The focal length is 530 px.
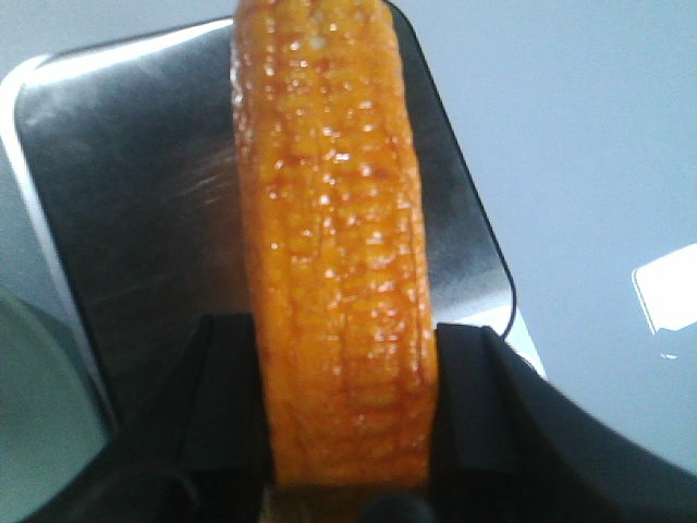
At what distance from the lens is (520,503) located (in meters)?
0.08

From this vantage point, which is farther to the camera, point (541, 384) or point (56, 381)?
point (56, 381)

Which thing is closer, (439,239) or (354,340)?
(354,340)

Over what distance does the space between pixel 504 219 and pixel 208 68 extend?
0.467ft

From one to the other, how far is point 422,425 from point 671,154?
0.826 feet

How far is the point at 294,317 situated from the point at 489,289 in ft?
0.38

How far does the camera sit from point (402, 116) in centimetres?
10.3

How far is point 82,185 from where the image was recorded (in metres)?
0.16

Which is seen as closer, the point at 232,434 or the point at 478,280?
the point at 232,434

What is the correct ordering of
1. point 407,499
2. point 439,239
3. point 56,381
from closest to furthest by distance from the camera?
1. point 407,499
2. point 56,381
3. point 439,239

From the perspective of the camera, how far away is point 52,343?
0.505 feet

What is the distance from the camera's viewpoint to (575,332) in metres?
0.24

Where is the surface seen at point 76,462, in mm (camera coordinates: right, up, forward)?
(-81, -67, 160)

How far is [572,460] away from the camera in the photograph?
7.1 centimetres

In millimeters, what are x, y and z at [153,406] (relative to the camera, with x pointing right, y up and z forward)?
(-31, -27, 86)

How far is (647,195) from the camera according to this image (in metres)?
0.27

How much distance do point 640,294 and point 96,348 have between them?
0.24m

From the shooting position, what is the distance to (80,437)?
15.8 cm

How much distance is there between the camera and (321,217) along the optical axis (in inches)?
3.73

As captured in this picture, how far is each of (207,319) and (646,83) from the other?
27.0 cm

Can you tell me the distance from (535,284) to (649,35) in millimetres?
156

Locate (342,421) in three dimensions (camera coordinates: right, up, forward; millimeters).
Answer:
(-1, -31, 91)

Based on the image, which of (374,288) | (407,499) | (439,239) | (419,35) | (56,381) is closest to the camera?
(407,499)
